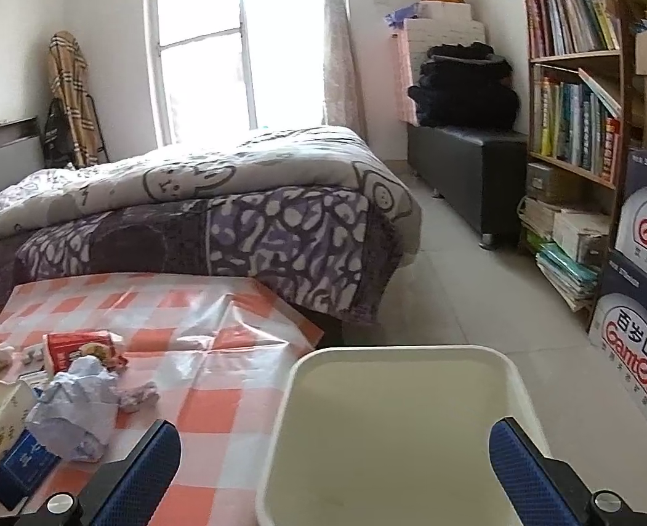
Q1. Looking at this photo, what's the depth of the surface at column 74, row 125?
A1. 2.22 m

Q2. I'm trying to tell which is farther from the camera, the surface at column 475, row 194 or the surface at column 526, row 82.
A2. The surface at column 526, row 82

Q3. Range to the surface at column 324, row 23?
A3. 2.18 m

Q4. depth from camera for the surface at column 188, row 410
A4. 0.32 m

Q5. Work out how far the surface at column 36, row 233 is from the camera's viewpoint.
A5. 0.77 m

Q6. How far apart, point to point, are the surface at column 324, row 23 and the surface at column 475, row 194?
A6. 1.75 m

Q7. Range to the surface at column 594, row 268?
A7. 0.76 m

